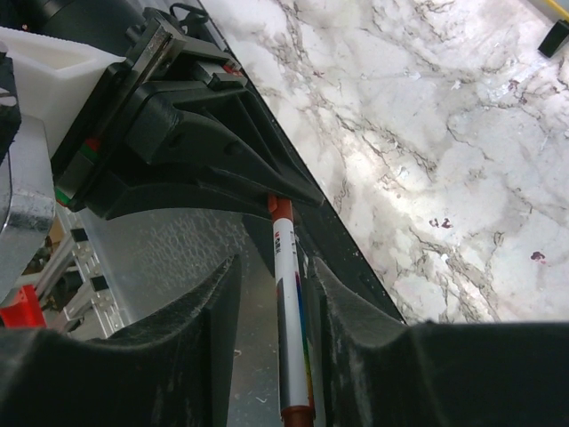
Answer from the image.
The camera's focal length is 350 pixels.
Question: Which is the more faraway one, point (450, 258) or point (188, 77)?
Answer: point (450, 258)

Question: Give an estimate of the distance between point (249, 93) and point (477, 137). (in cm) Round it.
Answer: 24

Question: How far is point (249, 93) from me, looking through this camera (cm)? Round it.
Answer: 19

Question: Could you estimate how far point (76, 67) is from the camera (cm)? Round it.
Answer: 10

